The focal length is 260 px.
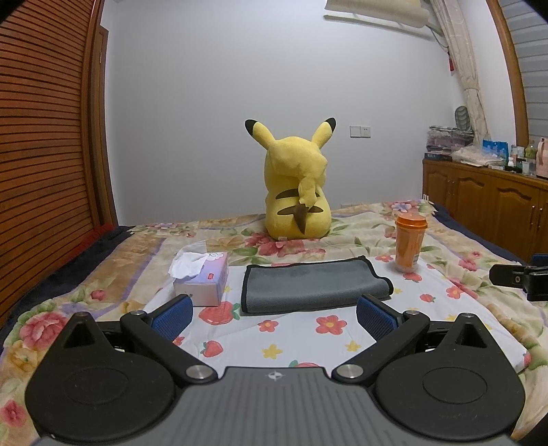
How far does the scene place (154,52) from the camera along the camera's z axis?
1393 mm

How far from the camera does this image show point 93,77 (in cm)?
66.0

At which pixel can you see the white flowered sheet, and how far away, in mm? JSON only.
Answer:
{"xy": [298, 333], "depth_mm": 400}

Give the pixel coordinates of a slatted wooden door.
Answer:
(45, 144)

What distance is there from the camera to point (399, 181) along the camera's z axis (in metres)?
1.893

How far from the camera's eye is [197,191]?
179.8 cm

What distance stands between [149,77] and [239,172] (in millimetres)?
1051

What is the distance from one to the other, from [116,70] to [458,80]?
9.361 ft

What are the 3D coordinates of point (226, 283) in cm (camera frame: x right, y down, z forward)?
(-11.5, 10.6, 57.2)

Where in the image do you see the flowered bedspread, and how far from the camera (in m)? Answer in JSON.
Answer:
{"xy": [370, 220], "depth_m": 1.014}

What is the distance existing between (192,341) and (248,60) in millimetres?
1834

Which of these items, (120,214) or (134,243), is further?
(120,214)

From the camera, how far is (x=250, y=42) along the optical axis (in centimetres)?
145.7

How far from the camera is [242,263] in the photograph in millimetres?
726

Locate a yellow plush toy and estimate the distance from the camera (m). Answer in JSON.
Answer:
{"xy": [298, 192], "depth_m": 0.811}

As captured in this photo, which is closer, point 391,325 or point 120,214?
point 391,325

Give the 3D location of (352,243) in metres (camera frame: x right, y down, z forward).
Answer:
(0.250, 0.019, 0.815)

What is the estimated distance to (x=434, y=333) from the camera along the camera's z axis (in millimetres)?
83

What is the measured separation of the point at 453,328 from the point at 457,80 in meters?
2.501

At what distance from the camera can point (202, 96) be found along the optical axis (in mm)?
1568

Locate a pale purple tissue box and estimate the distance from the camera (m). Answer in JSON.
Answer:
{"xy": [202, 280], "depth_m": 0.473}

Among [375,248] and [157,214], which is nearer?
[375,248]

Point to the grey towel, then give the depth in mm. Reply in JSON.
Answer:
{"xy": [313, 283], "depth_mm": 533}
